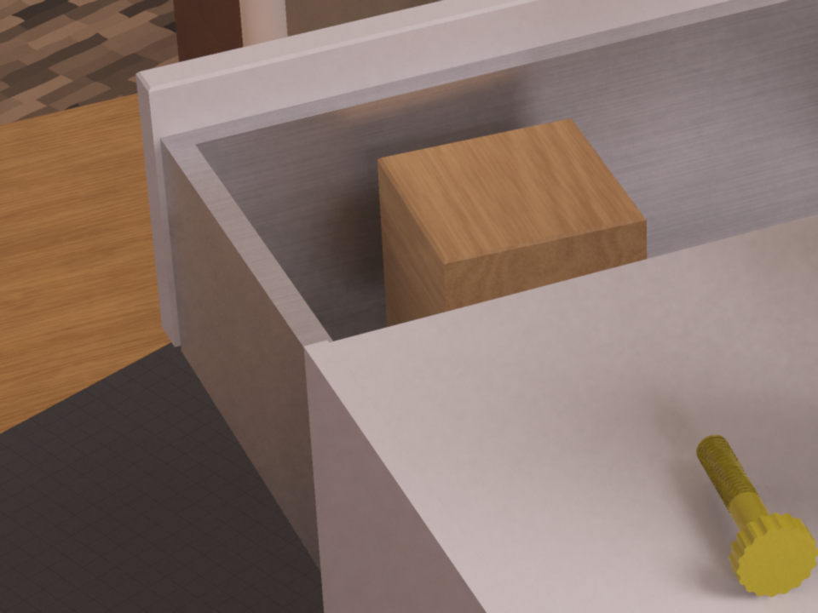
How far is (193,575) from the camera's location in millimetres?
1286

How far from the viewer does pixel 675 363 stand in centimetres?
84.9

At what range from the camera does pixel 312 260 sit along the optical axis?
3.391 feet

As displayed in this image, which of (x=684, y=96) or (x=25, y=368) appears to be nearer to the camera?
(x=684, y=96)

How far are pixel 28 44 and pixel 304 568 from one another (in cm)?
192.5

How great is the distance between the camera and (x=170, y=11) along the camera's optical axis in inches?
125.83

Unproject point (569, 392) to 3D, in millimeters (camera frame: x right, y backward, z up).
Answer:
(39, -841, -21)

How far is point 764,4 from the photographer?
41.35 inches

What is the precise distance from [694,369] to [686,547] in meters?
0.07

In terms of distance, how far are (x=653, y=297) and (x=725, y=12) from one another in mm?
197

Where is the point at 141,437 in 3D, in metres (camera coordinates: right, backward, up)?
(-0.106, -1.361, -0.052)

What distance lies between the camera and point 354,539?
0.86 m

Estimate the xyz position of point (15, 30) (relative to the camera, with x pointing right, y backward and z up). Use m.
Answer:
(-0.363, -3.180, 0.255)

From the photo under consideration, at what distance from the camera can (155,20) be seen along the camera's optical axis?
3.18 m

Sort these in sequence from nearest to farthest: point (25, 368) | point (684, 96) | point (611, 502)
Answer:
point (611, 502)
point (684, 96)
point (25, 368)

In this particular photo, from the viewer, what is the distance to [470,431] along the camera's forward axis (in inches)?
32.66

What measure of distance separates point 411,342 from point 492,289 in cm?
11.1

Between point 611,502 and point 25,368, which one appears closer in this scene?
point 611,502

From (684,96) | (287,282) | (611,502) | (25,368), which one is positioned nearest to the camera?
(611,502)

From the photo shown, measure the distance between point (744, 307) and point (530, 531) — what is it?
106 millimetres

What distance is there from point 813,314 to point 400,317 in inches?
7.44

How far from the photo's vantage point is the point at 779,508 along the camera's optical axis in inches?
31.43
